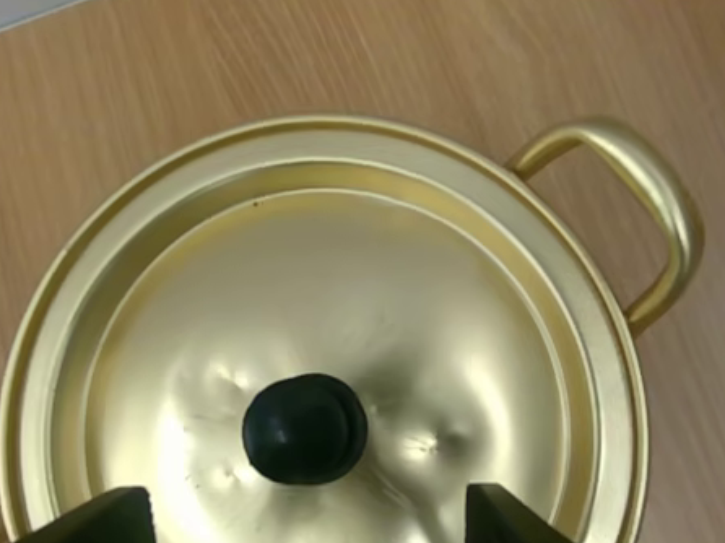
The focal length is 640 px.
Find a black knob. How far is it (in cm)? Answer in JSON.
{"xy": [304, 428], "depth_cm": 13.8}
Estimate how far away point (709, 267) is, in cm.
22.7
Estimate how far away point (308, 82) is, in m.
0.25
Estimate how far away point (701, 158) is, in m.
0.23
